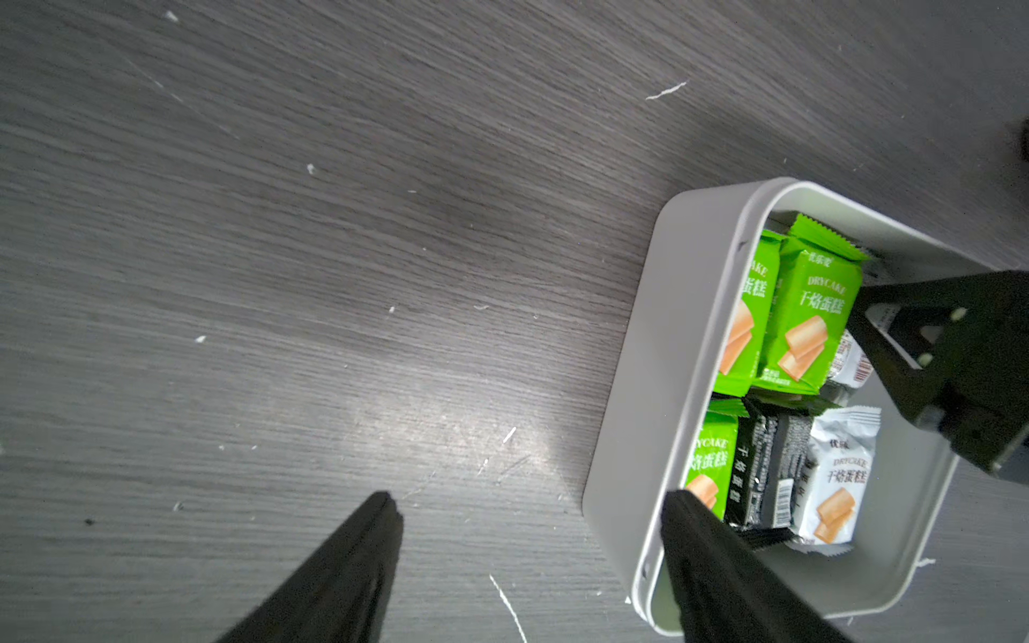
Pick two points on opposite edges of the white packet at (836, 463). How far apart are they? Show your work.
True size ~ 7.6 cm
Edges: (815, 544), (852, 407)
Size in the image = sqrt((852 - 815)**2 + (544 - 407)**2) = 142 px
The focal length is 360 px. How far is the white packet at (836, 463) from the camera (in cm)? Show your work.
Depth = focal length * true size / size in the image = 360 * 7.6 / 142 = 19.3 cm
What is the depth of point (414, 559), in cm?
17.7
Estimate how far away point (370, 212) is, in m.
0.145
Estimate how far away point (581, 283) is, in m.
0.176
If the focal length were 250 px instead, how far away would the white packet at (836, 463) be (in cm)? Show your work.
Depth = focal length * true size / size in the image = 250 * 7.6 / 142 = 13.4 cm
